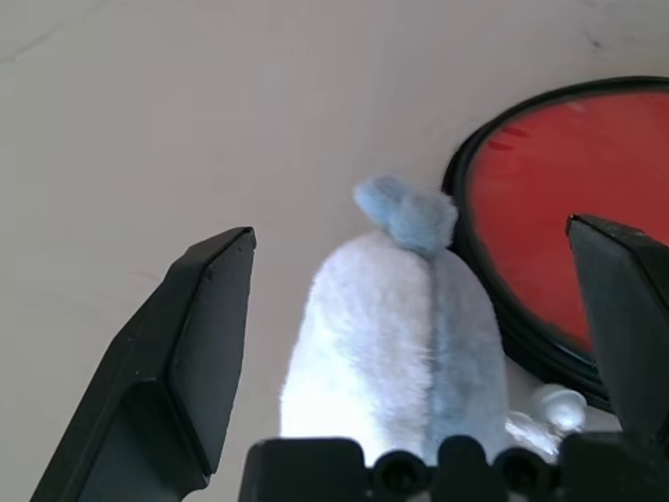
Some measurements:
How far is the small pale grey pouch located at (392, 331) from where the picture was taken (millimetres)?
151 mm
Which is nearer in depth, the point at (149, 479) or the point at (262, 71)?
the point at (149, 479)
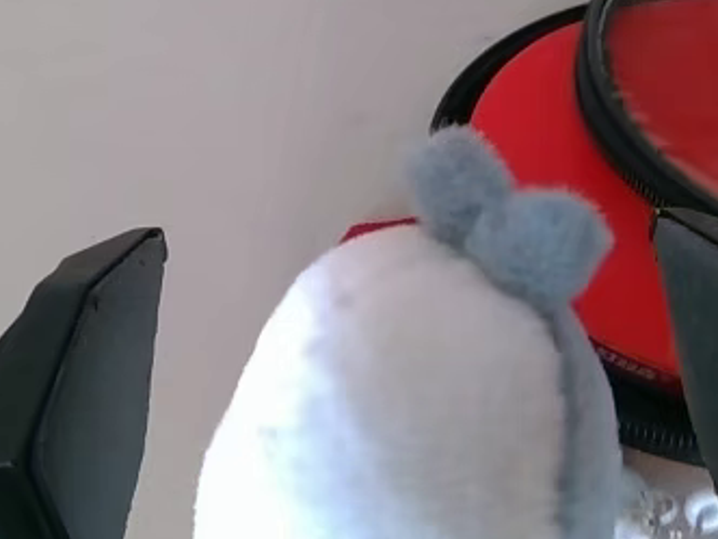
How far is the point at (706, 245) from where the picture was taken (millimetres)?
109 mm
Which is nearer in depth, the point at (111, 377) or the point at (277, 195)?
the point at (111, 377)
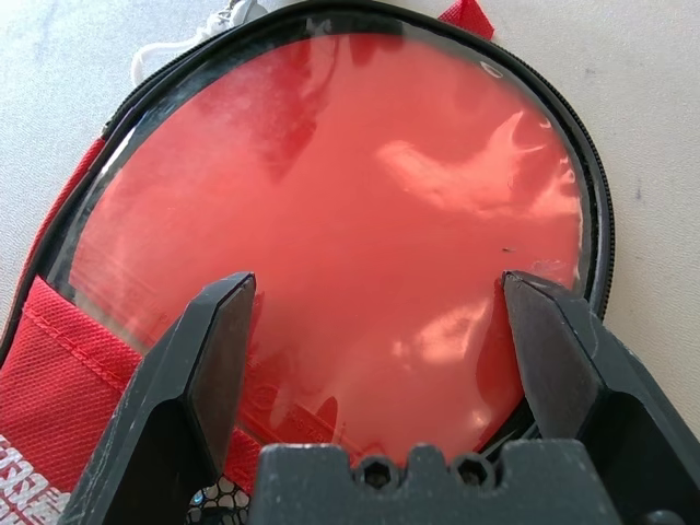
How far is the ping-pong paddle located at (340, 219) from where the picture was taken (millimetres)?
142 mm
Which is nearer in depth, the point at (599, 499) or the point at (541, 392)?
the point at (599, 499)
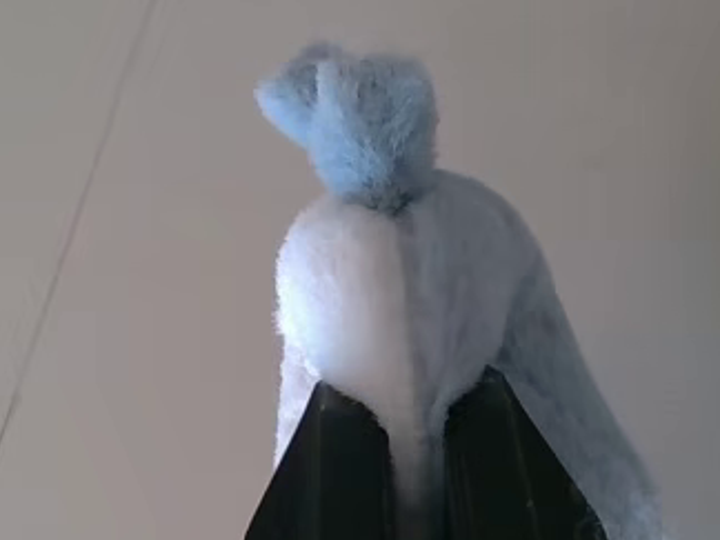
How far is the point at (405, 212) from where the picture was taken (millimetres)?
119 mm
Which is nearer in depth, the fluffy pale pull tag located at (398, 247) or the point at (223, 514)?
the fluffy pale pull tag located at (398, 247)
